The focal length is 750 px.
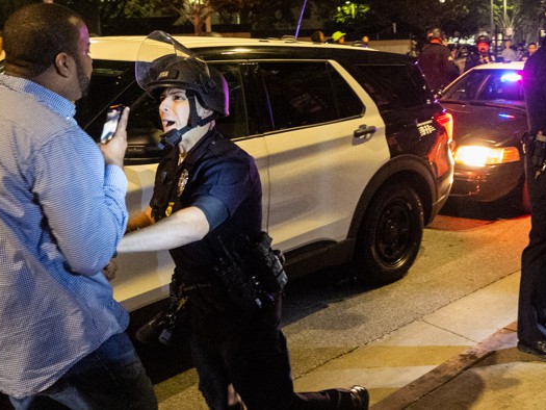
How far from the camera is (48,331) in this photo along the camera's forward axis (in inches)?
73.2

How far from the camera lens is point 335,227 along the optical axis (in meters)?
4.98

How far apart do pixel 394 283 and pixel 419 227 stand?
1.56 feet

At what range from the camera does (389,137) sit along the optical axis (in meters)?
5.38

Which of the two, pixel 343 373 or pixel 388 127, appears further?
pixel 388 127

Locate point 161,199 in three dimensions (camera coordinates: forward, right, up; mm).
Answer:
(2659, -397, 20)

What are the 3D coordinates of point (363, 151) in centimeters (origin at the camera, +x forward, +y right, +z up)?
(513, 61, 36)

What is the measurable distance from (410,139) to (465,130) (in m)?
2.52

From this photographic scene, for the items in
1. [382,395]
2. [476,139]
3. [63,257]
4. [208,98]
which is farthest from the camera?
[476,139]

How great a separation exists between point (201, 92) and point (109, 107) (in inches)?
51.8

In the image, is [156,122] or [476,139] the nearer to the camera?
[156,122]

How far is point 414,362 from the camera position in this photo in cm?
431

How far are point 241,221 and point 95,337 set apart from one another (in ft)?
2.71

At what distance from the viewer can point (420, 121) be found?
5716 mm

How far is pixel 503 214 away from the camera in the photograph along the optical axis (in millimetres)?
8116

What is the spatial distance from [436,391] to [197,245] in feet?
5.98

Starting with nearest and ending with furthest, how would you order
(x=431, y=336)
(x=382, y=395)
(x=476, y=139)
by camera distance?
(x=382, y=395)
(x=431, y=336)
(x=476, y=139)

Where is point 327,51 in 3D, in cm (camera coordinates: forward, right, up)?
(519, 37, 106)

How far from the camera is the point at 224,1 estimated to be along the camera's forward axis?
2013 centimetres

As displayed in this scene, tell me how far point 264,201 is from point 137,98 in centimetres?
96

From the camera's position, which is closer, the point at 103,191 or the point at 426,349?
the point at 103,191

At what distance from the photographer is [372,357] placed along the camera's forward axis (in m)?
4.42

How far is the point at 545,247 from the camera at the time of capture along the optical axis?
4.15 meters
